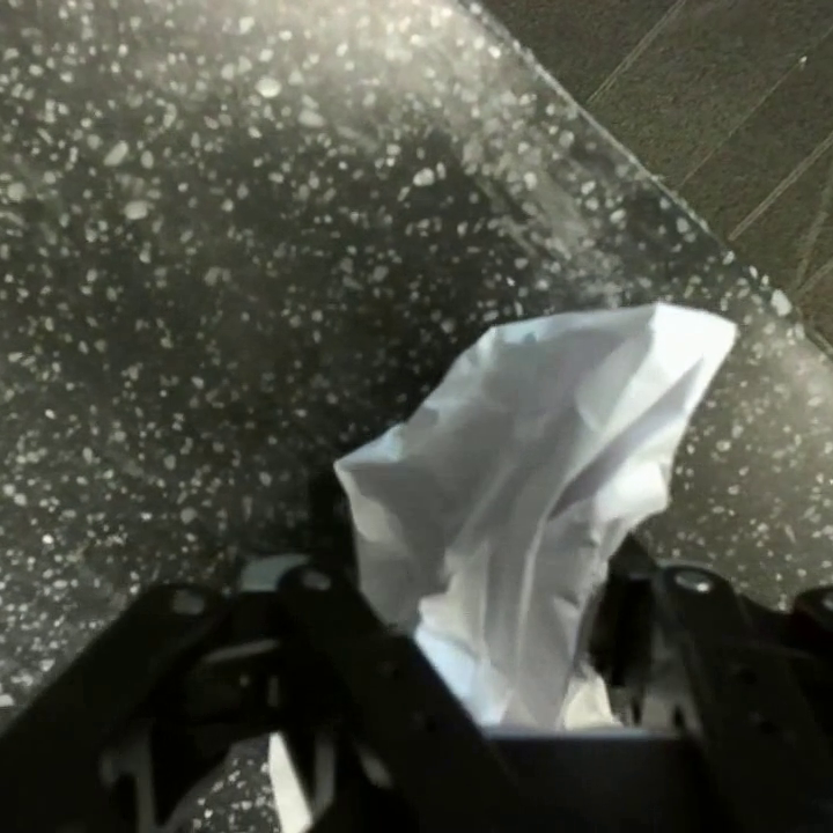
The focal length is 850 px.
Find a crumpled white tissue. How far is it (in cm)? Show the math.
Pixel: (540, 450)
Edges: (401, 423), (629, 533)
Size in the image = √((629 − 401)² + (533 − 423)²) = 253 px
True size ≈ 4.5 cm
Distance = focal length × true size ÷ size in the image = 850 × 4.5 ÷ 253 = 15.1 cm
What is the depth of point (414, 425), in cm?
16.1
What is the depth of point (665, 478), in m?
0.150
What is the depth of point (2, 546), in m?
0.179
